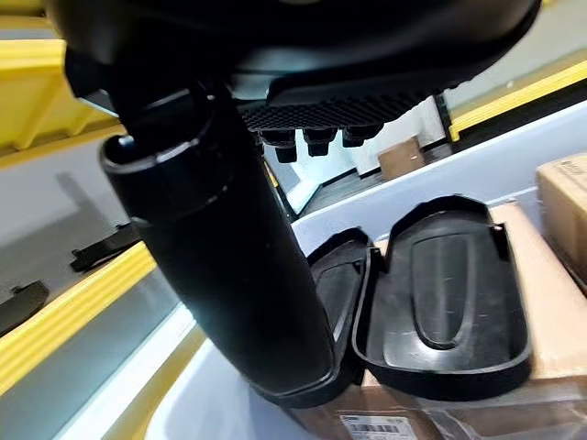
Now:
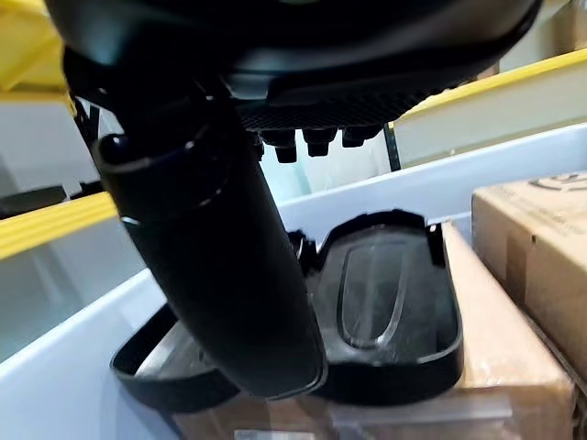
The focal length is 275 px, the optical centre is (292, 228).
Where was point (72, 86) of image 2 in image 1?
on the gripper
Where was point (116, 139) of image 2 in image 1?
on the gripper
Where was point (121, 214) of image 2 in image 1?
on the gripper
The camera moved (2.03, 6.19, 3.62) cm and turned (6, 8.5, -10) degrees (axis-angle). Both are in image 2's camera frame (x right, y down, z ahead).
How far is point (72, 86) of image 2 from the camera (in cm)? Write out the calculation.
Match in image 1: it moves with the camera, so can't triangulate
Depth by eye ≈ 5.5 cm
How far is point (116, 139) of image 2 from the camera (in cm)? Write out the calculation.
Match in image 1: it moves with the camera, so can't triangulate
Depth by eye ≈ 5.7 cm
